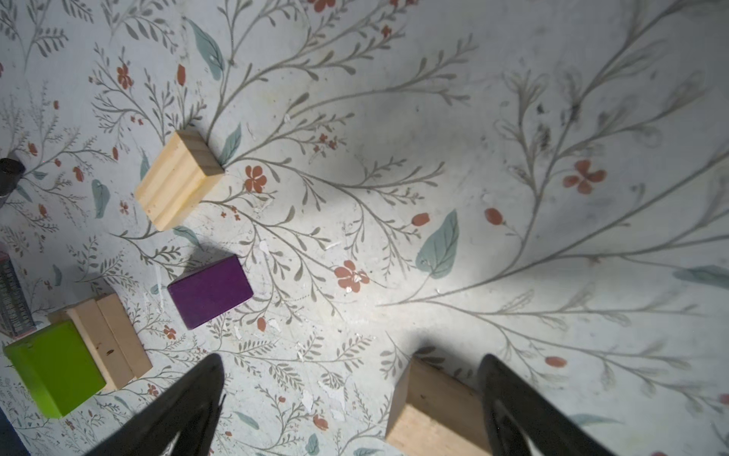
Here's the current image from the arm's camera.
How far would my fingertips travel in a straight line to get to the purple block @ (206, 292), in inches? Roughly 4.4 in.
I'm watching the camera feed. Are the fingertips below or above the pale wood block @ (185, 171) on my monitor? In the picture, the fingertips are below the pale wood block @ (185, 171).
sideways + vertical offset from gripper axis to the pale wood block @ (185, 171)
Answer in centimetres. Shift 9.1 cm to the left and 4.6 cm up.
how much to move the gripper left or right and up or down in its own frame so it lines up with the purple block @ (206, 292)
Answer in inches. In the tool frame, pointing the fingers straight at the purple block @ (206, 292) calls for a shift of 3.5 in to the left and 0.8 in down.
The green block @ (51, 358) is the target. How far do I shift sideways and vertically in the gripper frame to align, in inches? In the gripper frame, pointing the fingers straight at the green block @ (51, 358) calls for a shift of 9.0 in to the left and 3.5 in down.
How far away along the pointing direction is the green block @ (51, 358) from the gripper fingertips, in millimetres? Close to 72 mm.
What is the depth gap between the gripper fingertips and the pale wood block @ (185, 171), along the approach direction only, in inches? 3.2 in along the approach axis.
